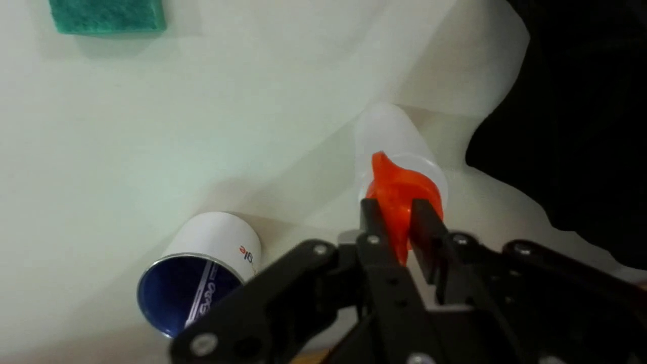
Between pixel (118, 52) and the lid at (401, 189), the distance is 29cm.
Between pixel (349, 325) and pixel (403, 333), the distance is 40cm.
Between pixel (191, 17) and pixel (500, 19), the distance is 26cm.
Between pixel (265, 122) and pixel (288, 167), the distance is 5cm.
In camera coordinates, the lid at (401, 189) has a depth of 18cm.
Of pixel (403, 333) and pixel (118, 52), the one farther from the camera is pixel (118, 52).
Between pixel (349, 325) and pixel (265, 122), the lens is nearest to pixel (265, 122).
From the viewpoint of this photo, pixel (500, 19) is 31cm away.
